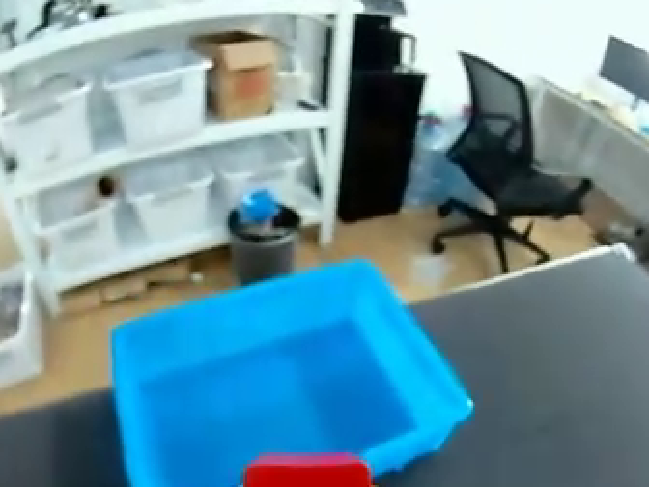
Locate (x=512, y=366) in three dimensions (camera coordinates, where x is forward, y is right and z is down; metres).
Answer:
(0.372, 0.195, 0.116)

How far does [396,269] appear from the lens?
1.629m

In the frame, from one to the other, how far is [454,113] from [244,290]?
2.096 m

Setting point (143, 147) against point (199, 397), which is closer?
point (199, 397)

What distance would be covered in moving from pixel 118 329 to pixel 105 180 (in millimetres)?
1024

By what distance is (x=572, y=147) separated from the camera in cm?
261.2

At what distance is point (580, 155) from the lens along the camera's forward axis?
8.650 feet

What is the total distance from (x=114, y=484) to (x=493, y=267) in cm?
172.9

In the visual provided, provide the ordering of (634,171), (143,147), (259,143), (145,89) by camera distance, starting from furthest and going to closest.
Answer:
(634,171), (259,143), (143,147), (145,89)

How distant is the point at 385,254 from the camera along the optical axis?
1.698 meters

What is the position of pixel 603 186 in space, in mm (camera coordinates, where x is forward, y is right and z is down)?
(2519, 2053, -548)

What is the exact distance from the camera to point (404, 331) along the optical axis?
30.8 cm

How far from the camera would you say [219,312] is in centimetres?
31.8

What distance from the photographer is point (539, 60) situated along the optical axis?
2075mm

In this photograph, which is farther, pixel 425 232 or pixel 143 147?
pixel 425 232

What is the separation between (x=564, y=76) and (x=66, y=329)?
10.020 feet

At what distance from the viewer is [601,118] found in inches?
73.12

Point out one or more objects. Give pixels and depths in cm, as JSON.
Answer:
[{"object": "box", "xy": [176, 441], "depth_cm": 27.9}]
